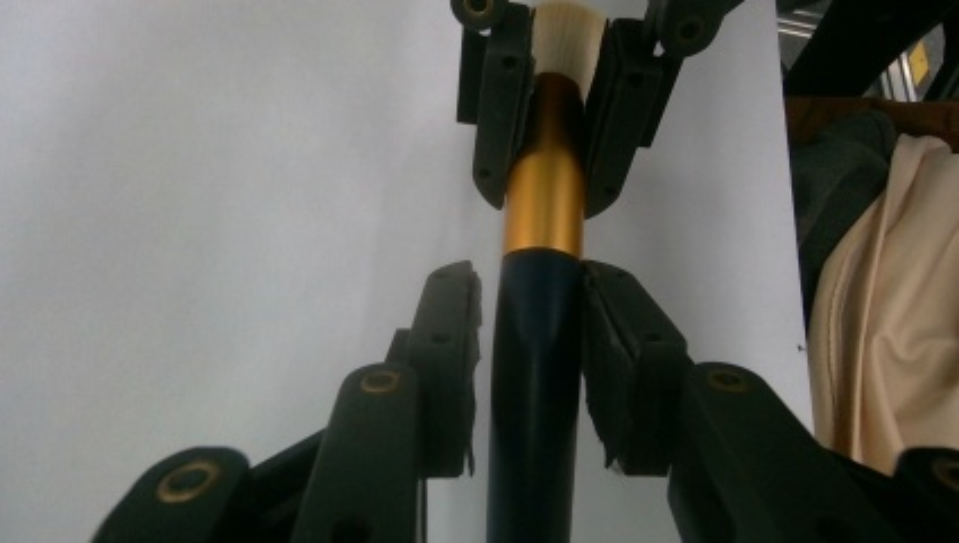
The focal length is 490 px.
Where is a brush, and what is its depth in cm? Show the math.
Pixel: (541, 277)
Endpoints: (501, 270), (580, 276)
Size in pixels = sqrt((580 - 501)^2 + (276 - 270)^2) = 79 px
True size ≈ 1.4 cm
Distance from the camera = focal length * true size / size in pixels = 490 * 1.4 / 79 = 8.7 cm
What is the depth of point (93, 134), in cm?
15.2
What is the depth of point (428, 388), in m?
0.069
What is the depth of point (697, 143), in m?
0.181
